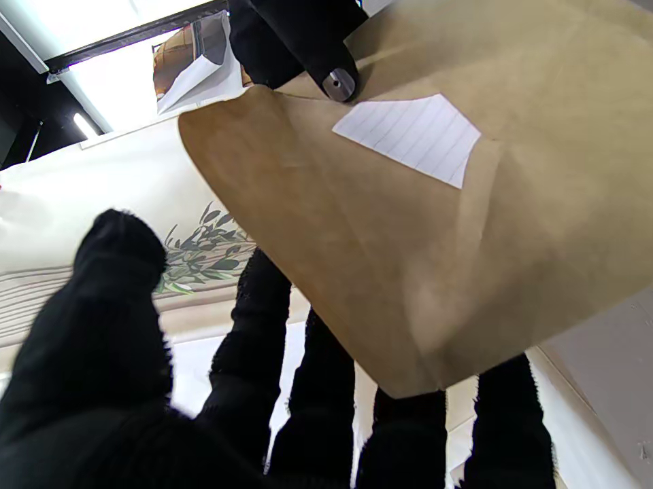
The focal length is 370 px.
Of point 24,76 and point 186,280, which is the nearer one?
point 186,280

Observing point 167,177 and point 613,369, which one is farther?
point 167,177

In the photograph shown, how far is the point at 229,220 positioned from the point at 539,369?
2.248 ft

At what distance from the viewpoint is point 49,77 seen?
10.845ft

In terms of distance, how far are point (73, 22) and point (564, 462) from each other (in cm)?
416.3

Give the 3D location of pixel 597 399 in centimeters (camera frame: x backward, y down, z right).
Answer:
(-41.9, 17.3, 30.2)

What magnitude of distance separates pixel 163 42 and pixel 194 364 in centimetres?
375.9

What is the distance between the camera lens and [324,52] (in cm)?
17.5

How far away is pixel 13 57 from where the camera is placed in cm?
307.2

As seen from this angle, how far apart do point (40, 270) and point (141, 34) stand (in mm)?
3223

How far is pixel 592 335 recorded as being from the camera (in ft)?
1.306

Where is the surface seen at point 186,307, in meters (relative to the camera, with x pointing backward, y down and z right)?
(-0.668, 0.115, -0.257)

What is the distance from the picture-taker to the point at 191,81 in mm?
2934

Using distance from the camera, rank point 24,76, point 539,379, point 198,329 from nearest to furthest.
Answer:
point 539,379 < point 198,329 < point 24,76

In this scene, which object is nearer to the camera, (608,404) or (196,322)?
(608,404)

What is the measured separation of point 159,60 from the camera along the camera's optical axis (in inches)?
133.63

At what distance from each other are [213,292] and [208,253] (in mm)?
134

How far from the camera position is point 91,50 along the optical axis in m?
3.184

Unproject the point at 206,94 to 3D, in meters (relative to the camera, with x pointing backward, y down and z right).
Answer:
(-2.901, -1.180, -0.944)

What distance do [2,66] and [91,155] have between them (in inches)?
120.28

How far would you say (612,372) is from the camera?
0.383 m

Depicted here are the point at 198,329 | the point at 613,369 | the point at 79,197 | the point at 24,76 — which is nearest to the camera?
the point at 613,369

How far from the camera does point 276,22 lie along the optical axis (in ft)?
0.562
